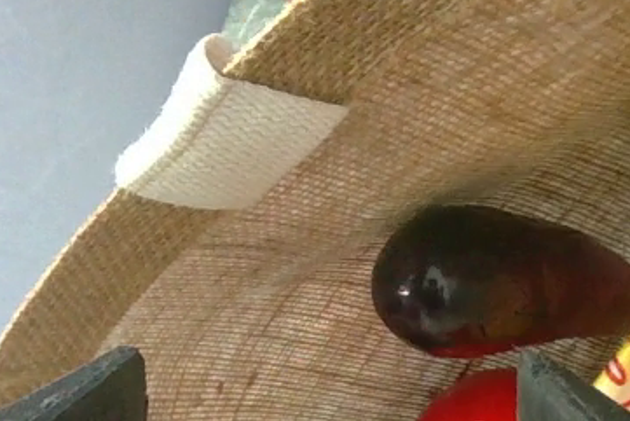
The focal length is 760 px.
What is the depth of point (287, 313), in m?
0.247
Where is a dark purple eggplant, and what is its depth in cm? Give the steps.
Pixel: (496, 283)
Edges: (513, 213), (513, 350)
Size in pixels = 350 − 213 = 137 px
True size ≈ 4.1 cm
Depth = focal length × true size / size in pixels = 760 × 4.1 / 137 = 22.7 cm
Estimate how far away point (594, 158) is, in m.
0.252
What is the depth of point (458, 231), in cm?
21.8
